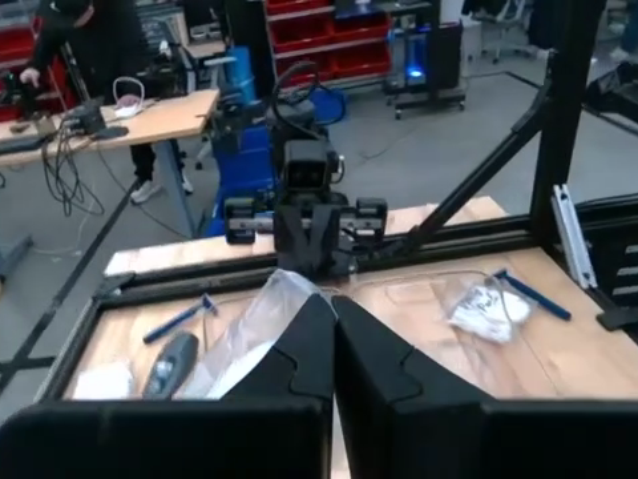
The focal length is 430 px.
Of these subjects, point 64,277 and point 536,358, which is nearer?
point 536,358

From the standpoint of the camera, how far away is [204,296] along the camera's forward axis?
67.9cm

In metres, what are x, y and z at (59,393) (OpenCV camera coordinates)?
(-0.346, 0.205, 0.545)

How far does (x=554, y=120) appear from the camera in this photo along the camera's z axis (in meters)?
0.600

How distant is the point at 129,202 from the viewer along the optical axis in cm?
307.3

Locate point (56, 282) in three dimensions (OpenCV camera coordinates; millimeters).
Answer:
(-1471, 242, 2305)

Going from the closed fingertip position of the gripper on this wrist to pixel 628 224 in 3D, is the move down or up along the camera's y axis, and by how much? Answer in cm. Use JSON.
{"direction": "up", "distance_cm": 4.4}

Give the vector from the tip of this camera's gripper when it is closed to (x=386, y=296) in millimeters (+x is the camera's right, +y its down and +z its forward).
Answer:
(96, 65, 543)

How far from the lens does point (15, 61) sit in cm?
397.2

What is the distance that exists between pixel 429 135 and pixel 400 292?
3081mm

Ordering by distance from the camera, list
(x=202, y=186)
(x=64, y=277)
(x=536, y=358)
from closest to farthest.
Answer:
(x=536, y=358)
(x=64, y=277)
(x=202, y=186)

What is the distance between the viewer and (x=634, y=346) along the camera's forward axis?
52.8 centimetres

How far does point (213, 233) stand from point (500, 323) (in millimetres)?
1836

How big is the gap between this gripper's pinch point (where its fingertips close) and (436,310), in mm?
535

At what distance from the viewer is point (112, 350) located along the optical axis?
2.012 feet

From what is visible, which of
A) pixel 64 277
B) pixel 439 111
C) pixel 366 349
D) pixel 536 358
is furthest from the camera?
pixel 439 111

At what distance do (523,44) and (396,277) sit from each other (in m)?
5.244

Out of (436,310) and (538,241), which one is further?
(538,241)

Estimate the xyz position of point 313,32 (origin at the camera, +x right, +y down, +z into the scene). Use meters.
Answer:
(-0.065, -2.035, 4.247)

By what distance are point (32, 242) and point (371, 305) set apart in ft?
9.448

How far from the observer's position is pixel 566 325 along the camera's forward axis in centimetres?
56.6

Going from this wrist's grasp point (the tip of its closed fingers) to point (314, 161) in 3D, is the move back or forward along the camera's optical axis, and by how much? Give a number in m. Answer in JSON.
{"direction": "forward", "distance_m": 0.354}

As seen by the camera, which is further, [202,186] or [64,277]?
[202,186]

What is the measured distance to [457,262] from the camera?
0.699 metres

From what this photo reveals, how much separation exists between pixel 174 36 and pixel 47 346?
2680mm

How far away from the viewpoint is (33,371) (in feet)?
5.717

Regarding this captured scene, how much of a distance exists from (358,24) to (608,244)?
408.6 cm
